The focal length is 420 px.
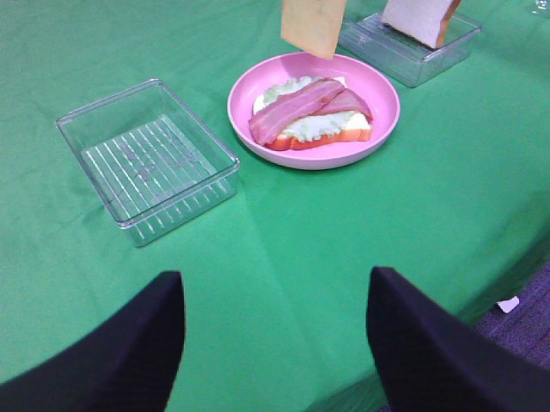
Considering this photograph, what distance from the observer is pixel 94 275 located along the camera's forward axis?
0.41 meters

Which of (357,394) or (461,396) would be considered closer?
(461,396)

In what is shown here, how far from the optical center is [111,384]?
0.07 m

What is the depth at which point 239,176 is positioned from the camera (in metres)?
0.49

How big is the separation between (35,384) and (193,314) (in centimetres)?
32.8

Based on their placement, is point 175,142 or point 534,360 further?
point 534,360

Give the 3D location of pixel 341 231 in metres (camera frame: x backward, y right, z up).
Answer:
(-0.435, 0.070, -0.045)

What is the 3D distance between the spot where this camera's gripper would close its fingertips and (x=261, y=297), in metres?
0.28

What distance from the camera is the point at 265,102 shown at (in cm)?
53.7

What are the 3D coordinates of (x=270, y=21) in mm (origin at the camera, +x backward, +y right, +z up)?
(-717, -5, 280)

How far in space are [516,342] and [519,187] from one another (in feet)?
2.37

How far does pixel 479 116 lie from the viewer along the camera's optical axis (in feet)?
1.78

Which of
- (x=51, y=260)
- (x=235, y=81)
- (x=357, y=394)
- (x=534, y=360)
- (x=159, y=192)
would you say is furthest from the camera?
(x=534, y=360)

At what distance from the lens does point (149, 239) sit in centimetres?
42.8

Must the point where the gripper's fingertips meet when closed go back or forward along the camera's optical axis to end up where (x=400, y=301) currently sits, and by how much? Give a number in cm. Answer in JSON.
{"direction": "back", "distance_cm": 2.5}

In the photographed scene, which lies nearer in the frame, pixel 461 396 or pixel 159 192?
pixel 461 396

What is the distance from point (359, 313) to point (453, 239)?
12.9 centimetres

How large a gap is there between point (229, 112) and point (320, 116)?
11.1cm

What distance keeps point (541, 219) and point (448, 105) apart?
189mm

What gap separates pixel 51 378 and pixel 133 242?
0.37 meters

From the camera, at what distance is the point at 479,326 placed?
40.96 inches

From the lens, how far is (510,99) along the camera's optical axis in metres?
0.56

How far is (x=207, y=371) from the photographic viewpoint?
13.74 inches

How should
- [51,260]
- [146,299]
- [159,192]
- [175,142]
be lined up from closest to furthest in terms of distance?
1. [146,299]
2. [51,260]
3. [159,192]
4. [175,142]

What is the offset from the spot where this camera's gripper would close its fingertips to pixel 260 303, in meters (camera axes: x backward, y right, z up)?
(-0.266, -0.011, -0.074)

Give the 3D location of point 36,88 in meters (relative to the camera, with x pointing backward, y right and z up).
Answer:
(-0.611, -0.337, 0.141)

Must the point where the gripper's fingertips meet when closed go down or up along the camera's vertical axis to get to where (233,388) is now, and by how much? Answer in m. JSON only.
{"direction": "down", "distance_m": 0.129}
